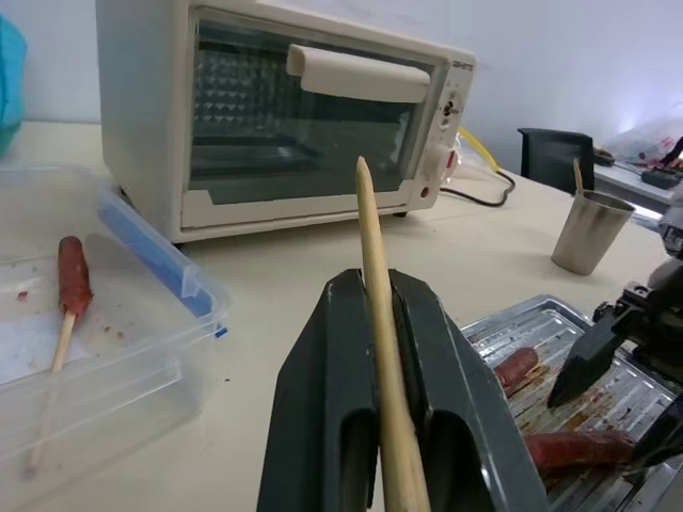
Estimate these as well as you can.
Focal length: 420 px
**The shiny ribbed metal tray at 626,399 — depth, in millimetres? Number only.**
296

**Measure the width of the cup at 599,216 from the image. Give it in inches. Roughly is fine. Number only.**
2

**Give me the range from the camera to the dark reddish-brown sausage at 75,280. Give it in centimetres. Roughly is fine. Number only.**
27

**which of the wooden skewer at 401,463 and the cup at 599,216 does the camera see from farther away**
cup

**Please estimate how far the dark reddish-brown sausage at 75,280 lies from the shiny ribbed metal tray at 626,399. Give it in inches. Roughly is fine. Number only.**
15

